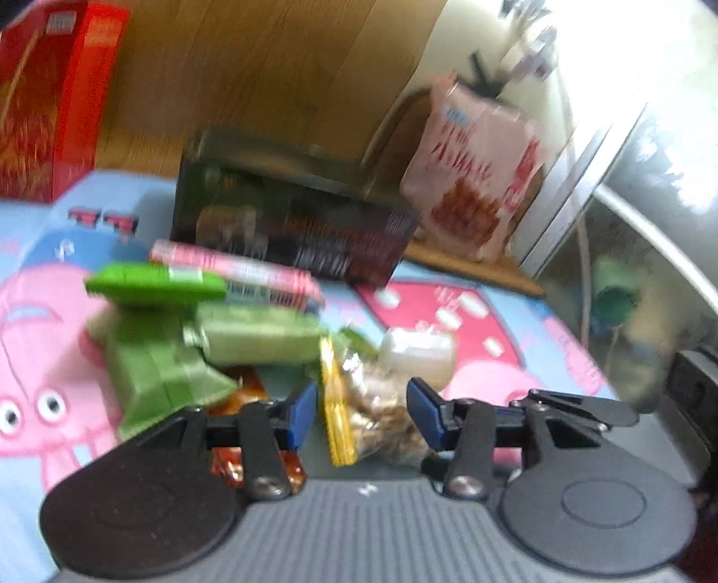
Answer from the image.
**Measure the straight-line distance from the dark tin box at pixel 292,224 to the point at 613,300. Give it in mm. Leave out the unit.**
609

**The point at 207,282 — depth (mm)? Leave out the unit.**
150

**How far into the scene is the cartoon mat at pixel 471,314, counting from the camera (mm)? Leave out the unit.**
359

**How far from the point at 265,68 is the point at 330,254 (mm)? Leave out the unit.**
248

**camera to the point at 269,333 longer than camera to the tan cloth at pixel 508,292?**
not in this picture

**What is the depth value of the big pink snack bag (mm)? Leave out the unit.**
408

